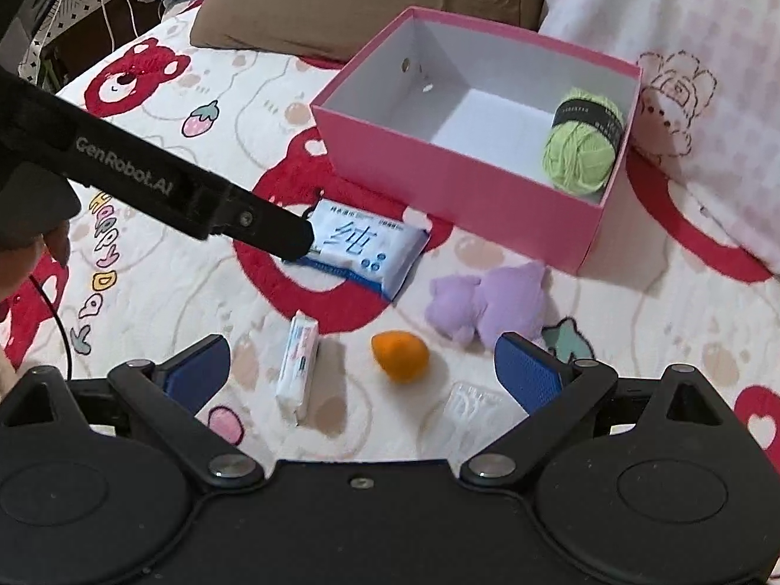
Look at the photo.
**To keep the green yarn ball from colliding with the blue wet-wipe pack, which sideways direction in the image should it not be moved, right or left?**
Left

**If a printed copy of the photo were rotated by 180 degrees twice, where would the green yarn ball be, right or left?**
Right

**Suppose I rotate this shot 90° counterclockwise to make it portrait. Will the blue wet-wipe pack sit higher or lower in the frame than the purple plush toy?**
Lower

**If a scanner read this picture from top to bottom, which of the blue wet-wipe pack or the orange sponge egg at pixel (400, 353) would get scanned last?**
The orange sponge egg

